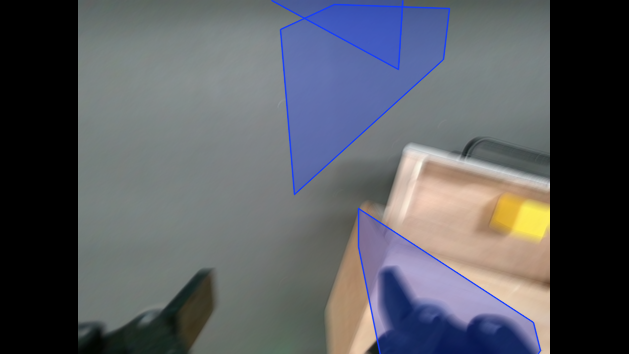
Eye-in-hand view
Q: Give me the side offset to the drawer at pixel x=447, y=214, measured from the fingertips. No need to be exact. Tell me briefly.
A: 22 centimeters right.
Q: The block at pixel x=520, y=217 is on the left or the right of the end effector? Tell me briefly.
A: I'm going with right.
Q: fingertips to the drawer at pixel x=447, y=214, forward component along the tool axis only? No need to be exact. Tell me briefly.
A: 29 centimeters more.
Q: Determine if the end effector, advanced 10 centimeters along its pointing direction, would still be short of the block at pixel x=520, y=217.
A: Yes.
